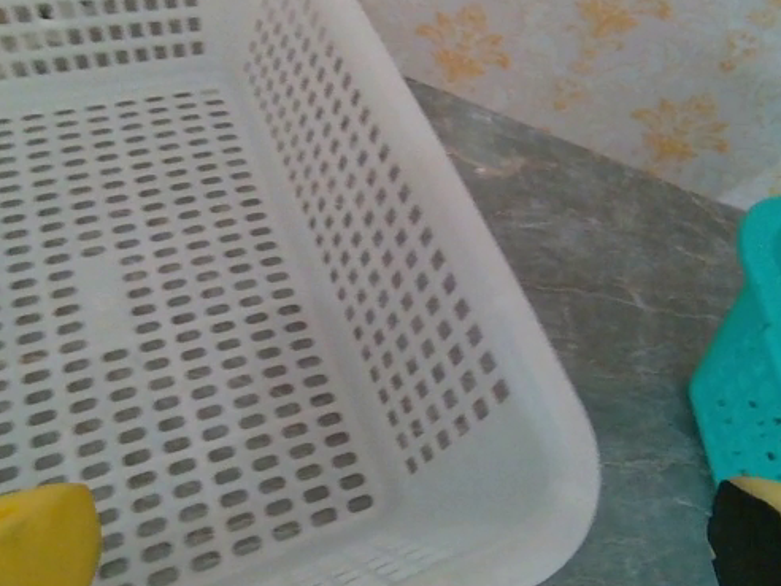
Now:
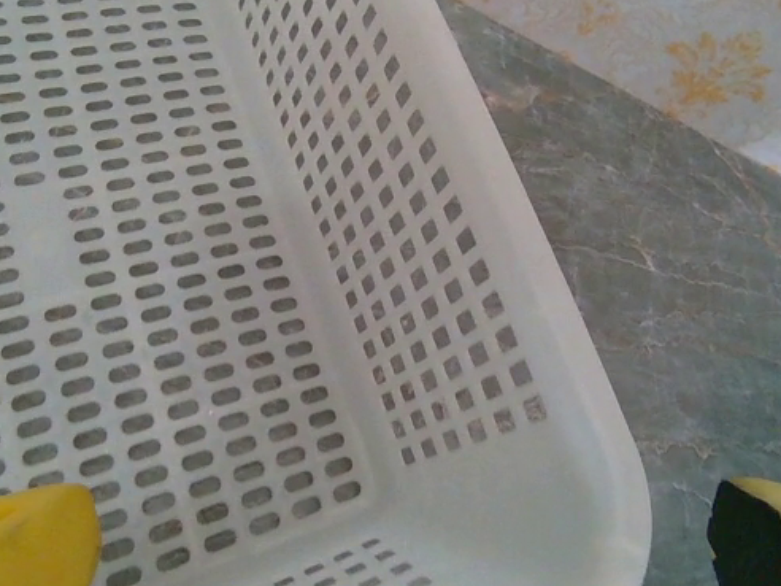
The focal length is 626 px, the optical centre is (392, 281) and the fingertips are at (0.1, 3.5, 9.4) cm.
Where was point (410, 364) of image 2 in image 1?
[406, 379]
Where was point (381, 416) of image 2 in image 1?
[388, 433]
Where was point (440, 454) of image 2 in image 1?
[435, 456]
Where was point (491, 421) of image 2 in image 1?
[471, 413]
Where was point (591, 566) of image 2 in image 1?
[547, 506]
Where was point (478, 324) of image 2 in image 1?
[453, 329]
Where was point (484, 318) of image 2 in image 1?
[457, 323]
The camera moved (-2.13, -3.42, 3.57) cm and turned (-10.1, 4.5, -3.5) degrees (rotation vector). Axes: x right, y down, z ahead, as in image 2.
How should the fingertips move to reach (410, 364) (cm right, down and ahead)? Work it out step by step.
Same point in image 1: (406, 379)
Lens distortion: small
With the camera's turn undone = (406, 379) rotated by (10.1, -4.5, 3.5) degrees = (354, 267)
Disparity in y = 267 − 364 = -97 px
Pixels from centre = 267 − 281 = -14 px
Depth = (focal length × move down − pixels from centre × move ahead) / disparity = (626 × (-3.42) − (-14) × 3.57) / (-97) = (-2140.92 − (-49.98)) / (-97) = -2090.94 / (-97) = 21.6 cm
Right of the camera = (x − centre x) × depth / focal length = (410 − 392) × 21.6 / 626 = 0.6 cm
Down from the camera = (y − centre y) × depth / focal length = (364 − 281) × 21.6 / 626 = 2.9 cm
From the fingertips = (right, down, depth) − fingertips = (0.6, 2.9, 21.6) − (0.1, 3.5, 9.4) = (0.5, -0.6, 12.2) cm
Would closing now pinch that exact spot? no
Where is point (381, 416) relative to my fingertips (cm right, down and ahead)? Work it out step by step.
Same point in image 1: (388, 433)
Lens distortion: small
With the camera's turn undone = (388, 433) rotated by (10.1, -4.5, 3.5) degrees = (334, 318)
Disparity in y = 318 − 416 = -98 px
Pixels from centre = 318 − 281 = 37 px
Depth = (focal length × move down − pixels from centre × move ahead) / disparity = (626 × (-3.42) − 37 × 3.57) / (-98) = (-2140.92 − 132.09) / (-98) = -2273.01 / (-98) = 23.2 cm
Right of the camera = (x − centre x) × depth / focal length = (381 − 392) × 23.2 / 626 = -0.4 cm
Down from the camera = (y − centre y) × depth / focal length = (416 − 281) × 23.2 / 626 = 5.0 cm
From the fingertips = (right, down, depth) − fingertips = (-0.4, 5.0, 23.2) − (0.1, 3.5, 9.4) = (-0.5, 1.5, 13.8) cm
Would closing now pinch that exact spot? no
